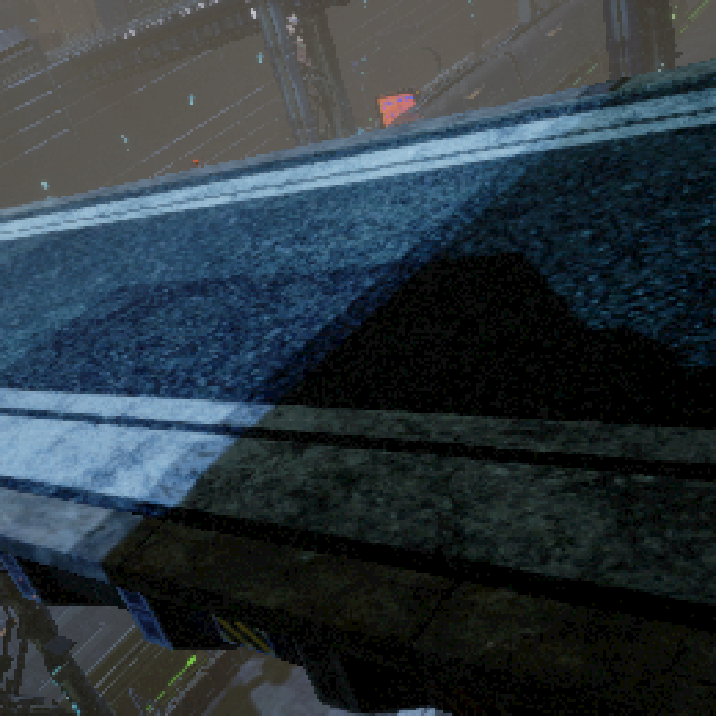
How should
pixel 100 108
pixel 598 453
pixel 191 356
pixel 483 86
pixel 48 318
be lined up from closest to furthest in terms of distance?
1. pixel 598 453
2. pixel 191 356
3. pixel 48 318
4. pixel 483 86
5. pixel 100 108

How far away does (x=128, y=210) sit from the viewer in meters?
8.47

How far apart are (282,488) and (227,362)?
1361 millimetres

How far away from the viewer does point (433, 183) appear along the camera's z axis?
19.7ft

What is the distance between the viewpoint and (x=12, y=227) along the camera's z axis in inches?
388

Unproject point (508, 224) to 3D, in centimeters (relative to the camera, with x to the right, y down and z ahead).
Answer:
(72, -63, 492)

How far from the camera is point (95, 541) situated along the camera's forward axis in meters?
3.23

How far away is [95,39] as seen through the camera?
155 ft

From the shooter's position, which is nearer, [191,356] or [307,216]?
[191,356]

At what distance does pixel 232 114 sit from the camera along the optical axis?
183 feet

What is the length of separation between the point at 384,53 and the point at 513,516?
6720 cm

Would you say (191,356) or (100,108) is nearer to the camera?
(191,356)

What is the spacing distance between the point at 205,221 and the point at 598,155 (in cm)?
301

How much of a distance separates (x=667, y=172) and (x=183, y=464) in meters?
2.82

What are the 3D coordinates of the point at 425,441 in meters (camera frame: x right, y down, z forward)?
(0.23, 0.32, 3.24)

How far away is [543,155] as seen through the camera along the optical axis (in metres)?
5.74

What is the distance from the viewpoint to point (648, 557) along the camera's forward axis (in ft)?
7.96

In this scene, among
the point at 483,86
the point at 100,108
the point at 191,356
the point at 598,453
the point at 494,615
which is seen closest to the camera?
the point at 494,615

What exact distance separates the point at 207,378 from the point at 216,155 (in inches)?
2060

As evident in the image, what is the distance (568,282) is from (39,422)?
267cm

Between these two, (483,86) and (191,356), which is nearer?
(191,356)

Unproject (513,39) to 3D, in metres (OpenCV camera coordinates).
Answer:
(6.95, -14.67, 48.18)

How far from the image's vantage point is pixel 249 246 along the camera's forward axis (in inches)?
241
